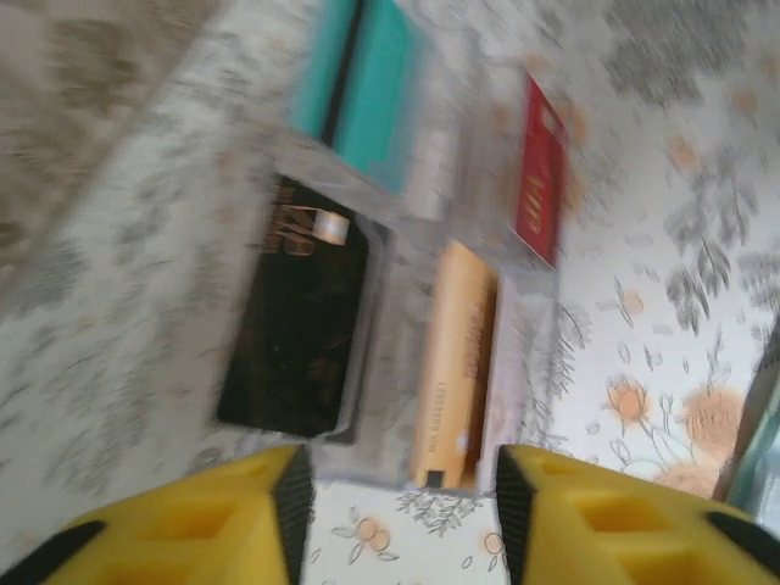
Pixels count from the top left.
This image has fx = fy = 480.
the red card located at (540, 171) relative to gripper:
Right by 69 mm, up by 25 mm and forward by 164 mm.
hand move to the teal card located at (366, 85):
Left by 13 mm, up by 64 mm and forward by 135 mm.
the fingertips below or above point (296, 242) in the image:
Below.
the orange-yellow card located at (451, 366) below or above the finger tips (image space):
Above.
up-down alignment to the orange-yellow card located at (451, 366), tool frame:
Down by 30 mm.
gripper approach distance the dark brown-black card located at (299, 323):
70 mm.
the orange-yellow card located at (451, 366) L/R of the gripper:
Right.
